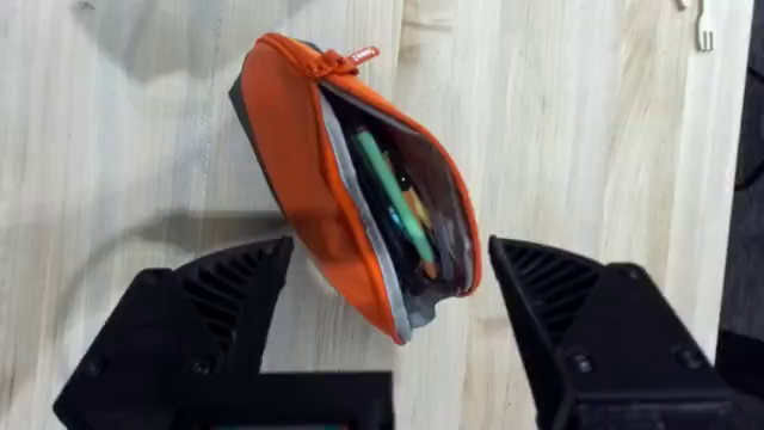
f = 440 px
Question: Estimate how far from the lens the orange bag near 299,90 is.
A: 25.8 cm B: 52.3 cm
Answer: A

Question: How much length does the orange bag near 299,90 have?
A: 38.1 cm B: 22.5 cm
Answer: B

